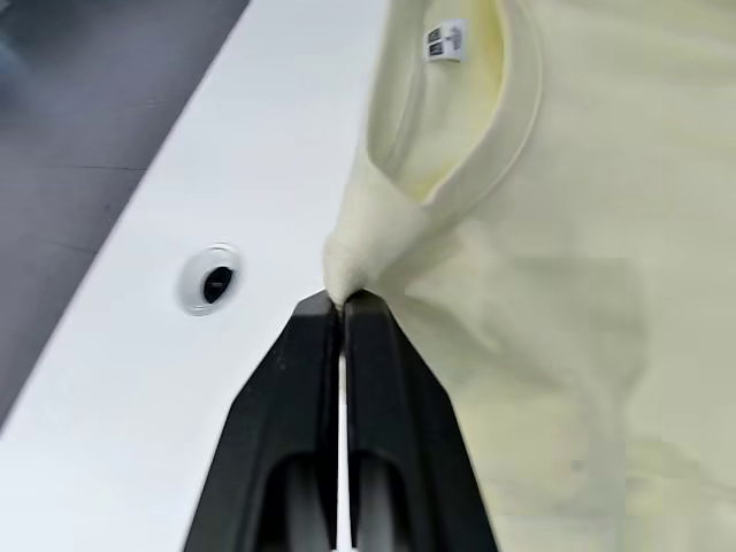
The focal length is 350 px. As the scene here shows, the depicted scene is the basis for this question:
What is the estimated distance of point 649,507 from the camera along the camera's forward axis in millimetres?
125

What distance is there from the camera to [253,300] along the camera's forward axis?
25.3 centimetres

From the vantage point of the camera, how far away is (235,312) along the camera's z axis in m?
0.254

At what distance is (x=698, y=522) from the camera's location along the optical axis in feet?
0.395

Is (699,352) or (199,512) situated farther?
(699,352)

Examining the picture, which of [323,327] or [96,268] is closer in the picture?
[323,327]

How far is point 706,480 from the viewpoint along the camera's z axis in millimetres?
124

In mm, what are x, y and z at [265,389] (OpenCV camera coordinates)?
(-18, 17, 62)

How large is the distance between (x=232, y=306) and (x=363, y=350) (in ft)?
0.705

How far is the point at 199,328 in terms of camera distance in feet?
0.852

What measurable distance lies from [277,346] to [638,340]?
0.485ft

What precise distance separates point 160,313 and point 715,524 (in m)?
0.339

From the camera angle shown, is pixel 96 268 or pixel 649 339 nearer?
pixel 649 339

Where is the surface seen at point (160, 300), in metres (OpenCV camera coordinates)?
(-0.171, 0.008, 0.290)

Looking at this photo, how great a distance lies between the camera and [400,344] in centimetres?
6.8

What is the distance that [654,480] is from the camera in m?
0.128

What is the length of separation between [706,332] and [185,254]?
0.342m

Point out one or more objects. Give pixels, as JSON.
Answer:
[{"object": "T-shirt", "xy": [541, 231]}]
